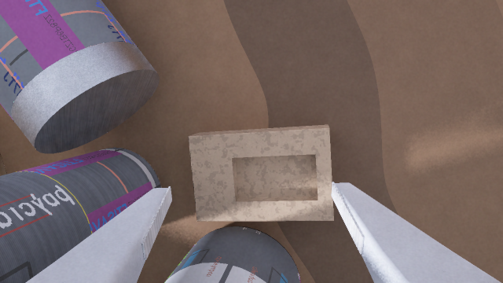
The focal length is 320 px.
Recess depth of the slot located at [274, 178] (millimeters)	6 millimetres
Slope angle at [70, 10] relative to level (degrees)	56 deg
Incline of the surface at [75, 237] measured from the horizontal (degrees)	90 deg
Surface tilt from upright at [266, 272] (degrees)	0 deg
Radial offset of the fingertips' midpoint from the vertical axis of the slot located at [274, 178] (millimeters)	7 millimetres
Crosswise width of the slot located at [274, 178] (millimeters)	22 millimetres
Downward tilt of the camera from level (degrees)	76 deg
